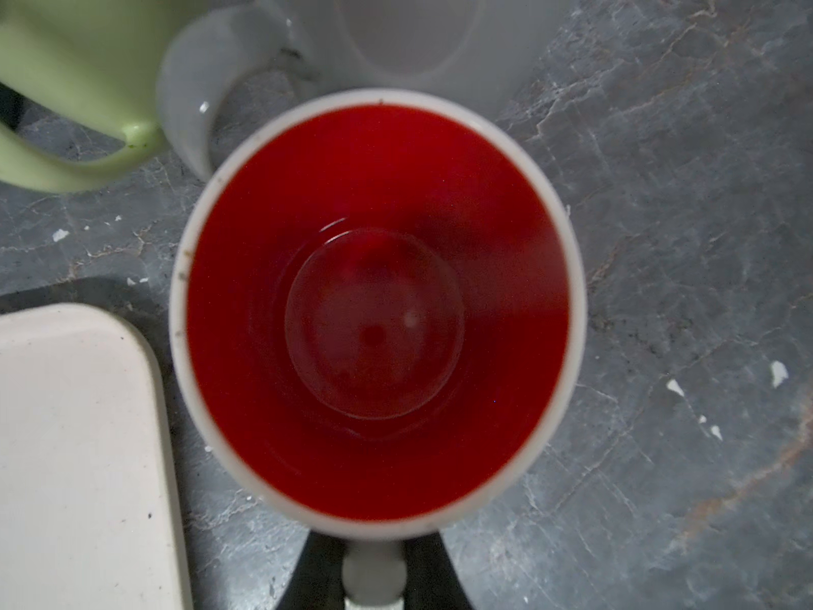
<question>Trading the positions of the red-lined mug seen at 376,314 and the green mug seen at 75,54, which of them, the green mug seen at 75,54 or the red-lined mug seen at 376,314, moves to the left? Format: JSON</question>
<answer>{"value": "the red-lined mug"}</answer>
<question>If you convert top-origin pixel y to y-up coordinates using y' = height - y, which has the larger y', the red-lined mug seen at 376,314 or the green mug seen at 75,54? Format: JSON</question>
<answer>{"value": "the green mug"}</answer>
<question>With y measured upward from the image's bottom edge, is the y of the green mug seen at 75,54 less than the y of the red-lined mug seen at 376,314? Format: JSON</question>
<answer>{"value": "no"}</answer>
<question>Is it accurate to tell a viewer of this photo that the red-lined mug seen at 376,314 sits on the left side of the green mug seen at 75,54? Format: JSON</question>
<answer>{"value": "no"}</answer>
